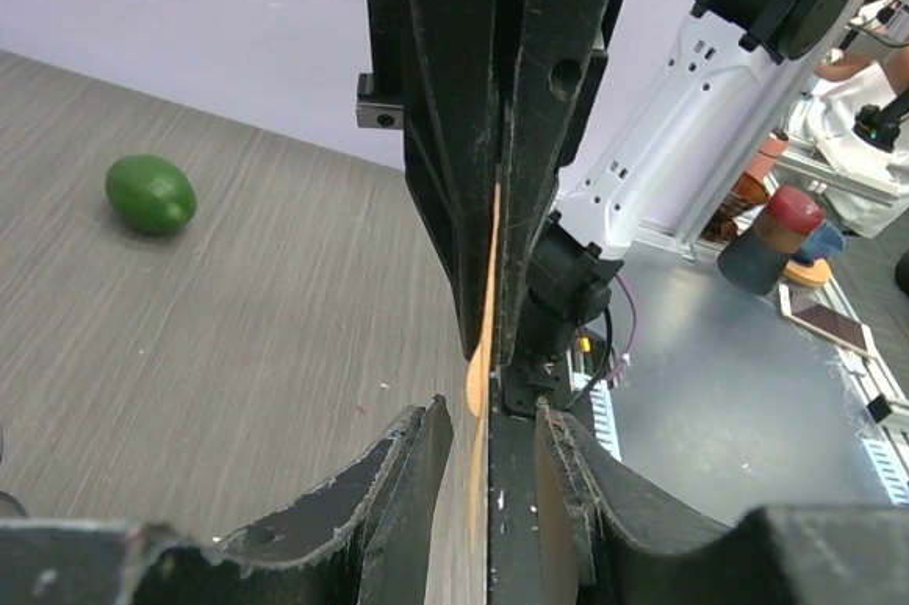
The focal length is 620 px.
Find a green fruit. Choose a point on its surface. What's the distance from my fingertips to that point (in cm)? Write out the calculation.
Where the fingertips would meet: at (488, 419), depth ≈ 14.9 cm
Green fruit: at (150, 193), depth ≈ 53.2 cm
Forward = object depth - fingertip depth = 53.2 - 14.9 = 38.3 cm
Right of the fingertips ≈ -30.3 cm
Down from the fingertips ≈ -15.0 cm
Straight-line distance = √(forward² + right² + down²) = √(38.3² + (-30.3)² + (-15.0)²) = 51.1 cm
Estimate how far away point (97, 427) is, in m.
0.430
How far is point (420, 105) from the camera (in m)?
0.184
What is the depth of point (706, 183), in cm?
84.8
